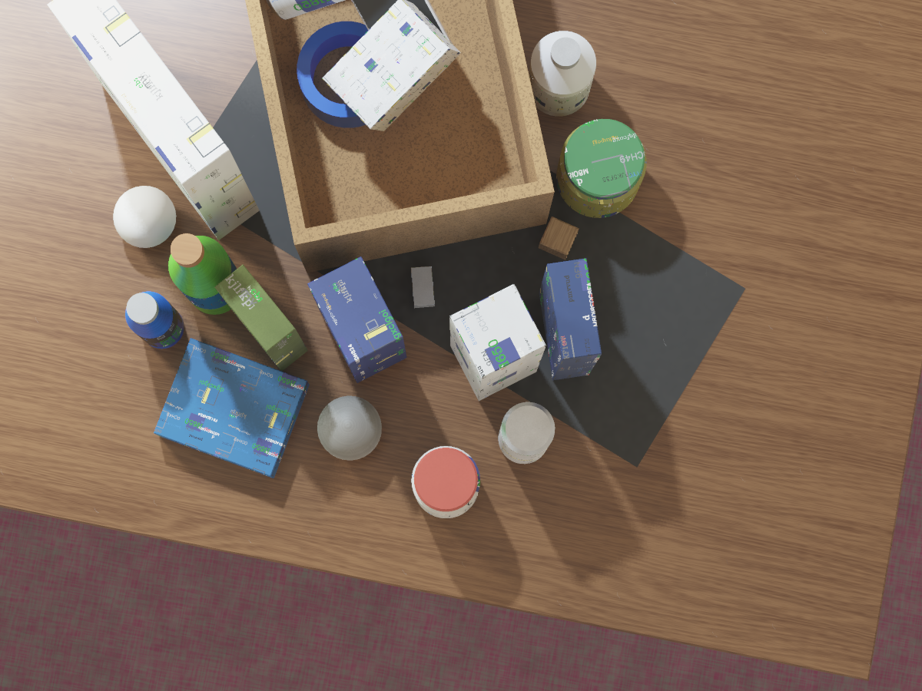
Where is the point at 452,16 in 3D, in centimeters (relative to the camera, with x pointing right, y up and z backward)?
(-1.0, 35.5, -215.2)

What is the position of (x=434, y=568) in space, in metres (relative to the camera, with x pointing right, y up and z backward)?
(-0.028, -0.233, -2.082)

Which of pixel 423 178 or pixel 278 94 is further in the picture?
pixel 423 178

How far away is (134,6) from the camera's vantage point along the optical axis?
2156mm

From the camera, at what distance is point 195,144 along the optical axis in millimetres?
1838

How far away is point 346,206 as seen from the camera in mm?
2126

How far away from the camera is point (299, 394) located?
206.4 centimetres

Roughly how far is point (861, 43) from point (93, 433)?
92.1cm

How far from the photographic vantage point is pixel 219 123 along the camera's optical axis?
2.14 meters

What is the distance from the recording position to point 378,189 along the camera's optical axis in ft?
6.98

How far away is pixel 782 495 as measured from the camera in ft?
6.87

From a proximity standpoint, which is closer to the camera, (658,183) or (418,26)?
(418,26)

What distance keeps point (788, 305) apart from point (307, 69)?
1.858ft

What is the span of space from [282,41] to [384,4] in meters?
0.15

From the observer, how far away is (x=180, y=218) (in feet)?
6.98

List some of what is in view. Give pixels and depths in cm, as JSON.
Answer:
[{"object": "jar", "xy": [601, 168], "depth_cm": 203.3}]

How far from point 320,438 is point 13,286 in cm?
37.2
